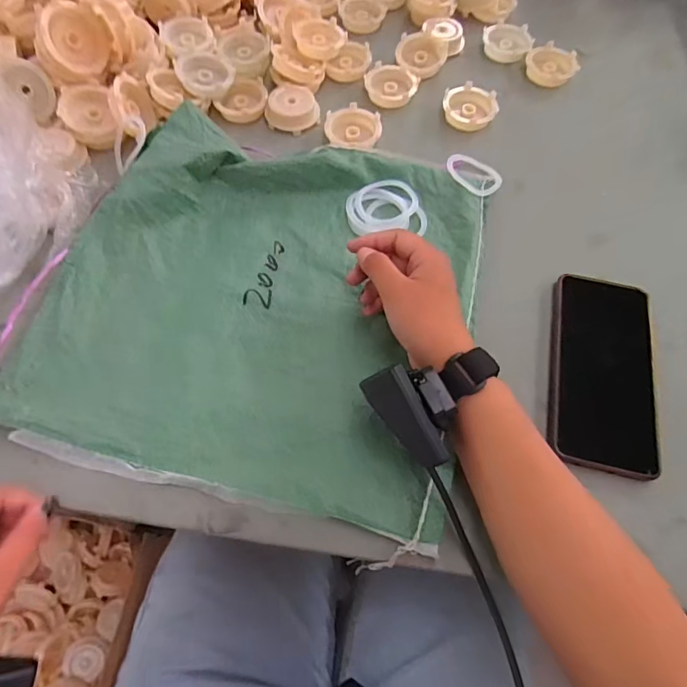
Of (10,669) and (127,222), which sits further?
(127,222)

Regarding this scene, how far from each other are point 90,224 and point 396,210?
0.272 m

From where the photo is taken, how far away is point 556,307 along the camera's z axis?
0.390m

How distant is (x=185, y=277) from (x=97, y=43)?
26.9cm

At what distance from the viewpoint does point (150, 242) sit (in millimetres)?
407

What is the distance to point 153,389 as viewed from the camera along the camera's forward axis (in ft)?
1.157

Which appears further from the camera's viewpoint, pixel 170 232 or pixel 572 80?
pixel 572 80

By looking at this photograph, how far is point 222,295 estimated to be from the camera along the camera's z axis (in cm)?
39.1

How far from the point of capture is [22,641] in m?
0.639

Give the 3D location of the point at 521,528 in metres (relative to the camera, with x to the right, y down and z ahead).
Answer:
(0.109, 0.114, 0.279)

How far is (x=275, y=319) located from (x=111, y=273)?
148 mm

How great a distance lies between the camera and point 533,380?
1.199 ft

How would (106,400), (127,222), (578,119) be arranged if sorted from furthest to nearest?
(578,119) > (127,222) > (106,400)

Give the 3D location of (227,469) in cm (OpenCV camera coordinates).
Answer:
(-8.2, 9.0, 32.3)

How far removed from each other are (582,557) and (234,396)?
251 mm

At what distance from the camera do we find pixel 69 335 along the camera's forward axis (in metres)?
0.364

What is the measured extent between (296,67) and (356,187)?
0.157 meters

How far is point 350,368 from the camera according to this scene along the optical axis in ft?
1.181

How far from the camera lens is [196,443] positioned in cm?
33.5

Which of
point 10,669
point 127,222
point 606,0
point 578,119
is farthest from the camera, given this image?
point 606,0

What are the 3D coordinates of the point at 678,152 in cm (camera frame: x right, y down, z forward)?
(35.1, -20.0, 47.6)

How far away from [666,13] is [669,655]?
70.6 cm

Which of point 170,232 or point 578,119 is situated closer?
point 170,232
